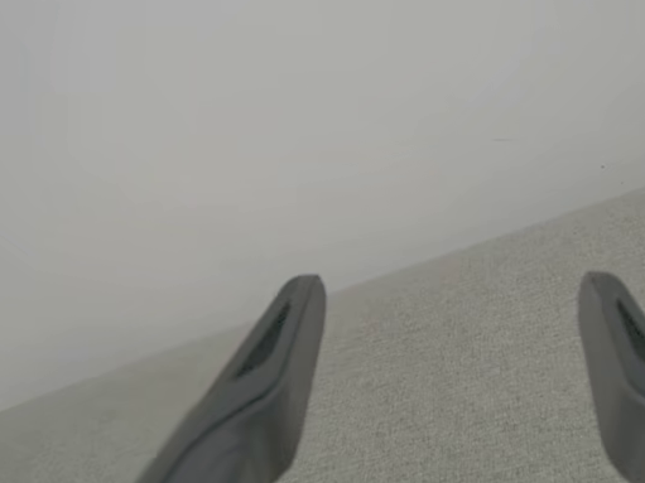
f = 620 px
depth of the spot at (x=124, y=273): 72.6 cm.
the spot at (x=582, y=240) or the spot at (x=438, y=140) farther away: The spot at (x=438, y=140).
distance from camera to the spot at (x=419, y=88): 57.2 cm.
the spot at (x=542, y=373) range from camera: 30.5 cm.
